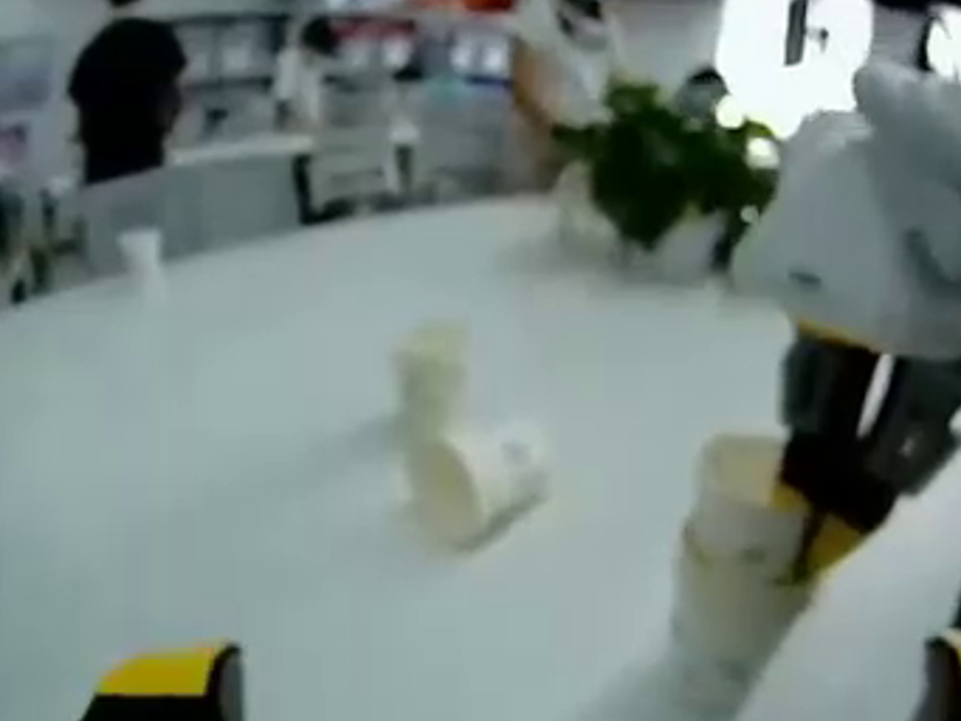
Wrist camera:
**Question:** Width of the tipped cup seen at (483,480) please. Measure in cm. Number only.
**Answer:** 8.6

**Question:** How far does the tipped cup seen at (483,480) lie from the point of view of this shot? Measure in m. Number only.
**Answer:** 0.462

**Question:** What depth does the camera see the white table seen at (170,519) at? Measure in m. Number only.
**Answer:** 0.475

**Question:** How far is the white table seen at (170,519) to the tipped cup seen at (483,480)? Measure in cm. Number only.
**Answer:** 31.7

